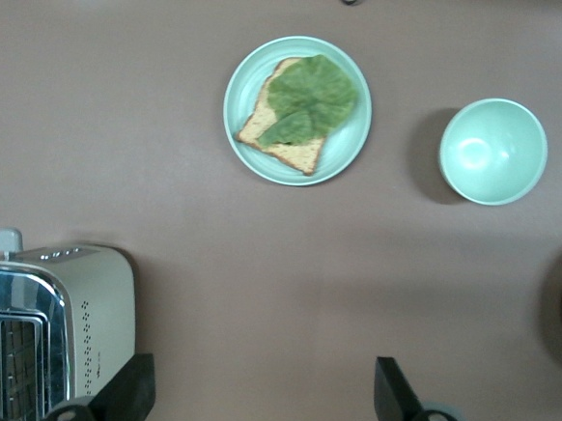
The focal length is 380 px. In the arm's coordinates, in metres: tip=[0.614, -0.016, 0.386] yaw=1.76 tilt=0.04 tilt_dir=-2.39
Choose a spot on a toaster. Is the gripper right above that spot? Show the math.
Toaster: at (54, 319)
Going straight down, the gripper lands at: (287, 262)
Error right in the image ≈ -0.241 m
Error up in the image ≈ -0.033 m
Image right, in the arm's axes = (cos(yaw), sin(yaw)) = (cos(1.76), sin(1.76)) = (-0.188, 0.982)
Image up, in the arm's axes = (-sin(yaw), cos(yaw)) = (-0.982, -0.188)
Move = error right · image right + error up · image up = -0.241 · (-0.188, 0.982) + (-0.033) · (-0.982, -0.188) = (0.078, -0.230) m
New position = tip + move = (0.614, -0.016) + (0.078, -0.230) = (0.692, -0.246) m
Distance to move = √(0.078² + (-0.230)²) = 0.243 m
Lined up (within 0.02 m)? 0.243 ≥ 0.02, so no
